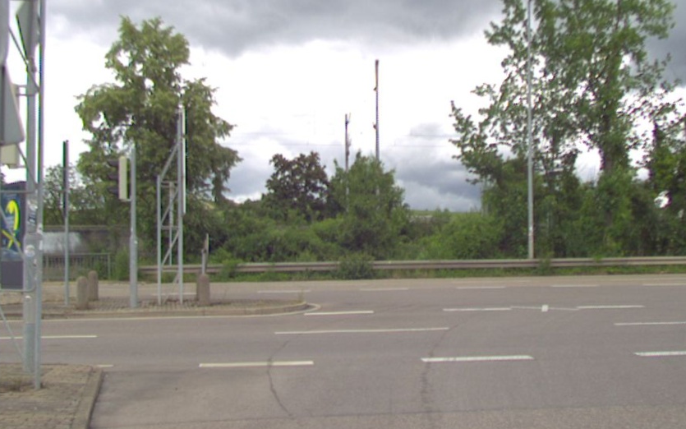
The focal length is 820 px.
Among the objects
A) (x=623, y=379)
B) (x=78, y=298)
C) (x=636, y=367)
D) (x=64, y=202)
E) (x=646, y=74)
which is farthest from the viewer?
(x=64, y=202)

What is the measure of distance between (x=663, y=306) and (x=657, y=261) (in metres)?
18.1

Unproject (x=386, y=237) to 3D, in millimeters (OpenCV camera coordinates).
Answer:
(1829, 993, 34784)

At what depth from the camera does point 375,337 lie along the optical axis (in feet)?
41.7

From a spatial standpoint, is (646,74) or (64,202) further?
(64,202)

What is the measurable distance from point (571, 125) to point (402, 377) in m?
28.8

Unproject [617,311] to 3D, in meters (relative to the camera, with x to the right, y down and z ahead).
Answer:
(5.27, 1.82, 15.91)

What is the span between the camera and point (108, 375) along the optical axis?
9.26 m

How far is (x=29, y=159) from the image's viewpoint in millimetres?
9398

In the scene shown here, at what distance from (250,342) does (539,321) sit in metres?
5.13

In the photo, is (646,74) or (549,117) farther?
(646,74)

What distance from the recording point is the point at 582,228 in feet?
116

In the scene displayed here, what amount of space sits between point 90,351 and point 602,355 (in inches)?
272

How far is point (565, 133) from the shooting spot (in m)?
35.6

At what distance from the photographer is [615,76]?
34.8 metres

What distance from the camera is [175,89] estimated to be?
107 ft

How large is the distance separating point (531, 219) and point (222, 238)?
12.7 m

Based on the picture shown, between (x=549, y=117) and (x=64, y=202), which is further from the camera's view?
(x=64, y=202)

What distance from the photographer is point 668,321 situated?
14.1 meters

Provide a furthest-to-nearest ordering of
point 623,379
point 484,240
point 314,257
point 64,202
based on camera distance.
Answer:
point 64,202 > point 484,240 > point 314,257 > point 623,379

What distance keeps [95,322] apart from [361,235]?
18.6 meters

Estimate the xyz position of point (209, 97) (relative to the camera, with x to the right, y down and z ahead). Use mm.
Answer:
(-5286, -4506, 32544)

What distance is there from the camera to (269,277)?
30.8m
